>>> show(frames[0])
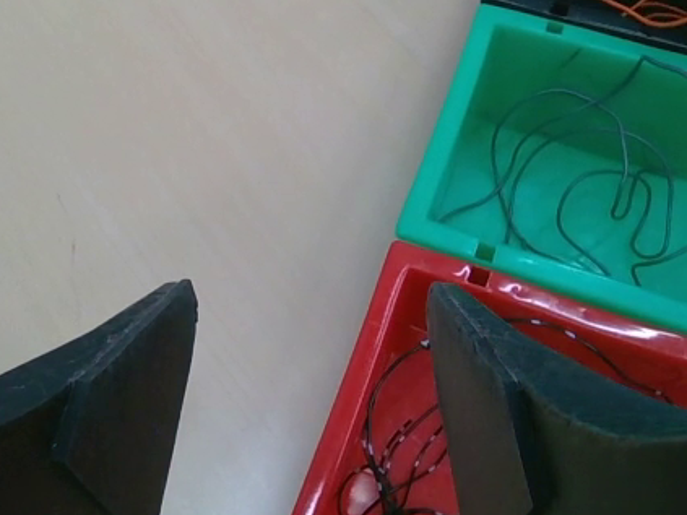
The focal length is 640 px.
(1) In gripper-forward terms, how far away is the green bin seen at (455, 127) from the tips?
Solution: Still 11.3 centimeters.
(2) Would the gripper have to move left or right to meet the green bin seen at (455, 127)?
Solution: It's right for the green bin seen at (455, 127).
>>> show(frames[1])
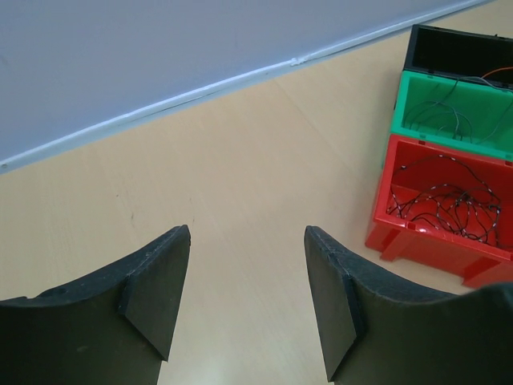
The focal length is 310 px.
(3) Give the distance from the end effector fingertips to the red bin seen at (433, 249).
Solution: The gap is 24.9 centimeters.
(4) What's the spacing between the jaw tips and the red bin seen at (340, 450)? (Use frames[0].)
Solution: My estimate: 8.9 centimeters.
